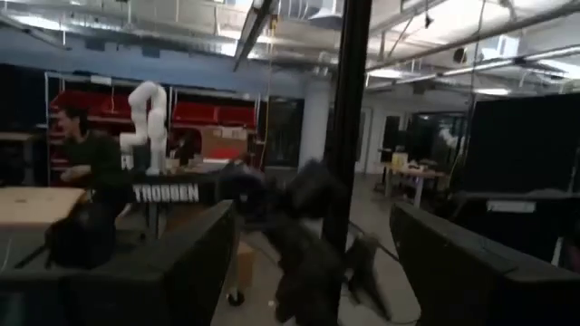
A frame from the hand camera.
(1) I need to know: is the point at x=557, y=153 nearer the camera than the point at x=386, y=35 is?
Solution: yes
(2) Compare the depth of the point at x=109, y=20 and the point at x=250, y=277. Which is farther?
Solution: the point at x=109, y=20
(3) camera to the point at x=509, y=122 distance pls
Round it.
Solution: 7 feet
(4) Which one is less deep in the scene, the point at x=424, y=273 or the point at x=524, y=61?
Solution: the point at x=424, y=273
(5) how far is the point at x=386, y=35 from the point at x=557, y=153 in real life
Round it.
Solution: 10 feet
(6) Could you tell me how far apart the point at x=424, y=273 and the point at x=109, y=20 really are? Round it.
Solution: 16 feet
